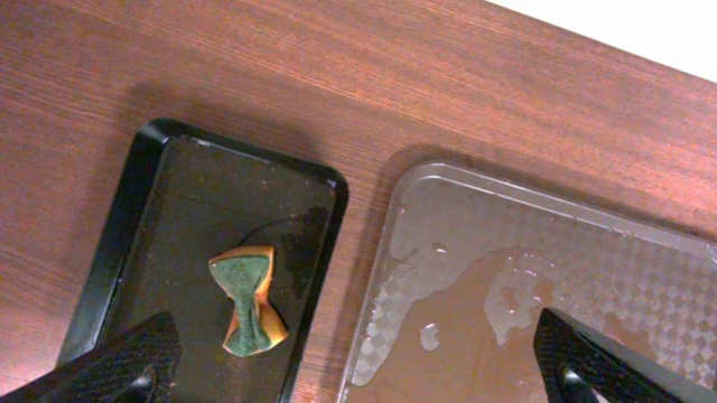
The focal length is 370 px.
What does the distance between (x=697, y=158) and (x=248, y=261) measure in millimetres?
501

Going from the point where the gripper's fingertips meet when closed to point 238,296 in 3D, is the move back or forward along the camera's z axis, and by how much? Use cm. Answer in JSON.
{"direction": "forward", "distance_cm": 22.0}

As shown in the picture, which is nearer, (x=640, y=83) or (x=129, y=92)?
(x=129, y=92)

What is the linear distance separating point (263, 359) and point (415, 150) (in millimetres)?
251

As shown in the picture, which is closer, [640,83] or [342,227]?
[342,227]

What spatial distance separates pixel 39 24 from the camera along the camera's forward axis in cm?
33.8

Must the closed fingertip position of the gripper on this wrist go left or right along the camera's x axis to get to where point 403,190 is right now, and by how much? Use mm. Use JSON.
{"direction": "right", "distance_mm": 46}

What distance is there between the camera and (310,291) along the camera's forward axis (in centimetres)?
35.0

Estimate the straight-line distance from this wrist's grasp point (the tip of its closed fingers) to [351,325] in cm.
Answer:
27.4

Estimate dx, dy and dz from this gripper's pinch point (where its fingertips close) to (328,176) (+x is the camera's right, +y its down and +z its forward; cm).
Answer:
(-2.8, -5.9, 25.3)

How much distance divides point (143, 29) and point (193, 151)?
5.10 inches

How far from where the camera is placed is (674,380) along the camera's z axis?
61 mm

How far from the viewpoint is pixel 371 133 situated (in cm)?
36.8

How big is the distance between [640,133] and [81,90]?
0.58m

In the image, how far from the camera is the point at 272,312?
334 mm

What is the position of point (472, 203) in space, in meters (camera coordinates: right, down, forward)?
(0.116, 0.001, 0.375)

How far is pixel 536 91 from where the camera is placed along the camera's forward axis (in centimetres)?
39.1

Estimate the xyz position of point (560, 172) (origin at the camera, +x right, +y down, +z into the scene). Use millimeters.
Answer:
(216, -32, 389)

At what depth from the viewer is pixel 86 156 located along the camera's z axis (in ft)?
1.10

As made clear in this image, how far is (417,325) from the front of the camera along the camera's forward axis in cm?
36.2

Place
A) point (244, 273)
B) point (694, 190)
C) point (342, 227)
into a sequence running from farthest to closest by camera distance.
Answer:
point (694, 190) > point (342, 227) > point (244, 273)

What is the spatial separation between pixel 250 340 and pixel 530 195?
31.1 centimetres

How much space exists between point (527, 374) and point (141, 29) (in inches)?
20.33

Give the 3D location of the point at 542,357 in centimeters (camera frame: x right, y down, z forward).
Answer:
(4.7, 4.0, 9.3)

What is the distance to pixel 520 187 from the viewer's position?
381 millimetres

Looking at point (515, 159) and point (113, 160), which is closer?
point (113, 160)

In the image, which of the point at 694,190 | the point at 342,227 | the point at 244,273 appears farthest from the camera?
the point at 694,190
